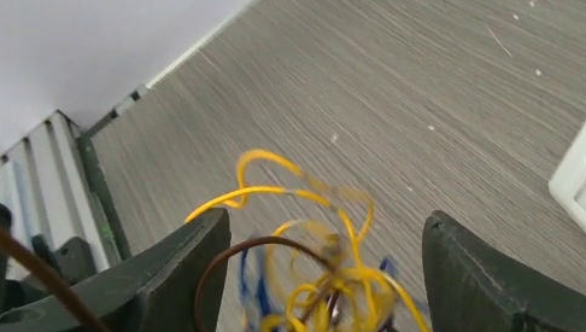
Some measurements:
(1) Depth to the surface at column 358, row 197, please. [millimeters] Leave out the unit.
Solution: 323
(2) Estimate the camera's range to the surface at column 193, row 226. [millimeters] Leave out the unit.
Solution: 130
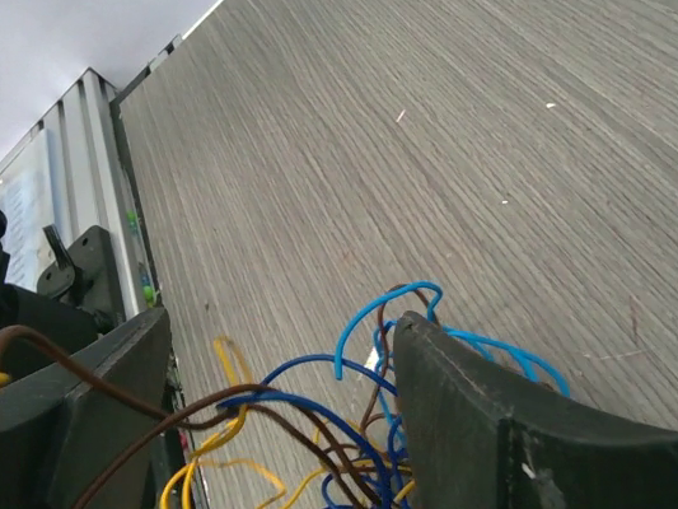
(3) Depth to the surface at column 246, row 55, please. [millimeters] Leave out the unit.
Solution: 368
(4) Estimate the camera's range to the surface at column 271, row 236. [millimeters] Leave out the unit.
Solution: 287
